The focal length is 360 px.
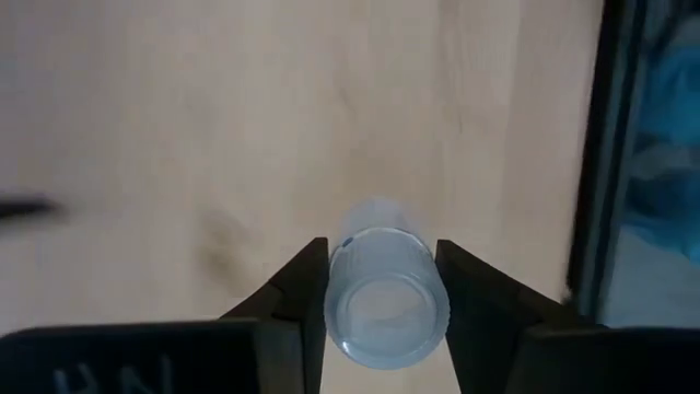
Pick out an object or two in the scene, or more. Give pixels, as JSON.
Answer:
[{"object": "small pale bluish-clear bottle", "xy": [382, 290]}]

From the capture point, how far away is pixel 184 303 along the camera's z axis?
0.704ft

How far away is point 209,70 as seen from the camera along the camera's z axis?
198 millimetres

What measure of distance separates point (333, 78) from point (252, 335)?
184 mm

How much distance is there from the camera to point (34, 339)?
0.112 ft

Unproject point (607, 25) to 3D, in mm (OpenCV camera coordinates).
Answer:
(147, -101, 202)

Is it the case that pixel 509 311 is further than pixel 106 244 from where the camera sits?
No

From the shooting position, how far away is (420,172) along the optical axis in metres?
0.208

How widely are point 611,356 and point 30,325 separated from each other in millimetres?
293

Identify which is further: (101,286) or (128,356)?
(101,286)

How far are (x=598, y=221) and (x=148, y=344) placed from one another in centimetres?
24.5

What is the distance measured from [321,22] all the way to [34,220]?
0.204 m

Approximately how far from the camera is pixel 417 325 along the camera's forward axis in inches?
3.07

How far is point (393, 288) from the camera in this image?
77 mm

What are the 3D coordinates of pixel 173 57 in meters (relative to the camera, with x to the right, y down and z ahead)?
(-0.101, -0.080, 0.197)

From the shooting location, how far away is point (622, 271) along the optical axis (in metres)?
0.216

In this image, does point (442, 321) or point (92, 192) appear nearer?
point (442, 321)

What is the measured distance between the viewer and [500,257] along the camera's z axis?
0.216 m
